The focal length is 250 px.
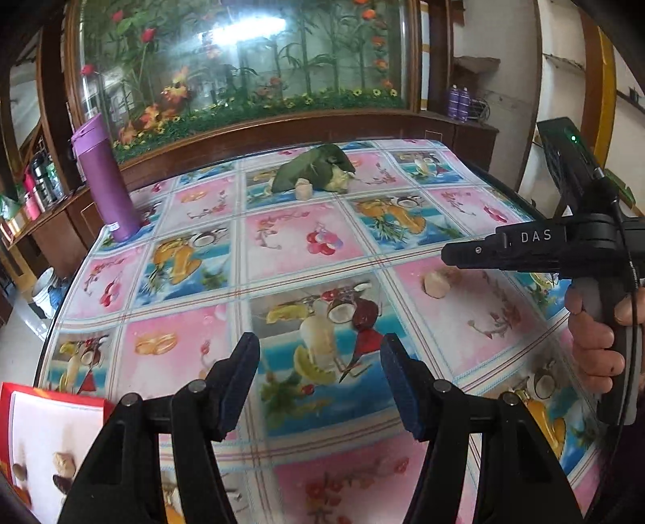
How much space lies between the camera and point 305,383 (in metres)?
0.17

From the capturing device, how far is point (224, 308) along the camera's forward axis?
217 mm

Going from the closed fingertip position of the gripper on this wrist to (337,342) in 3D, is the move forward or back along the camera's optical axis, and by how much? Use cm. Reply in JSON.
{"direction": "forward", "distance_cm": 6.0}

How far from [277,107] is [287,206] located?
3.215 feet

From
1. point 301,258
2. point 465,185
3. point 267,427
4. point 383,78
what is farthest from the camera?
point 383,78

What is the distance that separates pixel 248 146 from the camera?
1.03m

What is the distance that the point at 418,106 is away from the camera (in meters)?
1.09

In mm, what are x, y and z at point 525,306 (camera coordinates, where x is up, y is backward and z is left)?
(-36, -195, -218)

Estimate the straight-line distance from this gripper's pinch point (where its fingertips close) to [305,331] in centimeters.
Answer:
7.0

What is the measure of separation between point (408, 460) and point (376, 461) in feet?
0.07

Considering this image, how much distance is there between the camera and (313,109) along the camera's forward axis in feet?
3.40

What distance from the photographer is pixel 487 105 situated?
1.03 meters

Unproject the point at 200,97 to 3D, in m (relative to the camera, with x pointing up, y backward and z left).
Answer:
(0.835, -0.865, 0.567)

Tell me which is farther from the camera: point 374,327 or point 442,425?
point 374,327

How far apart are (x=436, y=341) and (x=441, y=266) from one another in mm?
92

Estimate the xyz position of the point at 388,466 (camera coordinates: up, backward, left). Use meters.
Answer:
(-0.125, -0.119, -0.044)

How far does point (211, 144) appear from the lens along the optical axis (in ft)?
3.15

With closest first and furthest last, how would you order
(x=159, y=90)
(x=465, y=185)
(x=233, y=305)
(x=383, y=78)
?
(x=233, y=305) < (x=465, y=185) < (x=159, y=90) < (x=383, y=78)

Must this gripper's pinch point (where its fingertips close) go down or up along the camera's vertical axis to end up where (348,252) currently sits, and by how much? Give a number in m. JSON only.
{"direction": "up", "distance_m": 0.057}

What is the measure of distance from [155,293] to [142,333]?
0.174 feet

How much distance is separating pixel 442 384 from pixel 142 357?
0.24 metres

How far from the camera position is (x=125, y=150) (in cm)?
85.6

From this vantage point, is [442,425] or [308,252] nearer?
[442,425]

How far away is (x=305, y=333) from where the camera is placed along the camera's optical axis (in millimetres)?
197

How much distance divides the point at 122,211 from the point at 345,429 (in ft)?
1.39

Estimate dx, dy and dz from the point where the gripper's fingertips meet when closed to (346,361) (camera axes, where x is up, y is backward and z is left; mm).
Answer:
(-32, -48, -20)

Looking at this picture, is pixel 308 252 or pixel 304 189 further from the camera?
pixel 304 189
